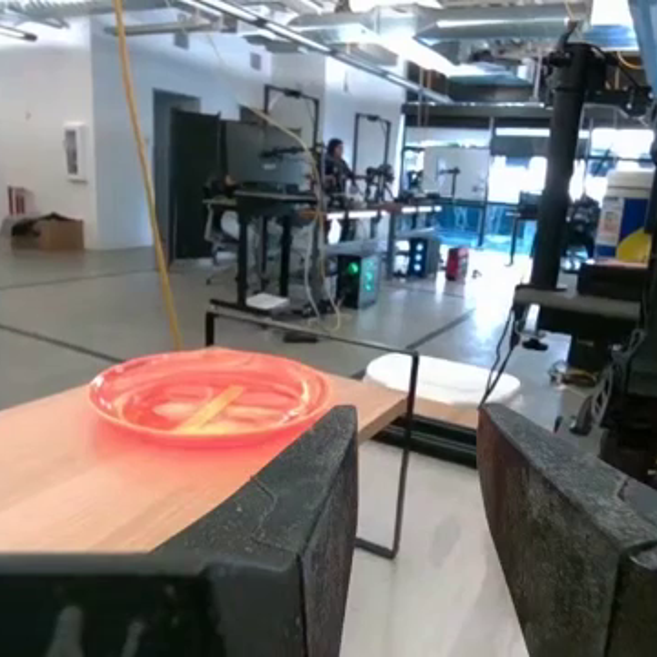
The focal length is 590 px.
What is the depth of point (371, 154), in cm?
517.7
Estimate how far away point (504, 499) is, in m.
0.090
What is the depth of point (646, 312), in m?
0.569
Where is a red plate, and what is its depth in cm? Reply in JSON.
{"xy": [210, 398], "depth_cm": 41.8}
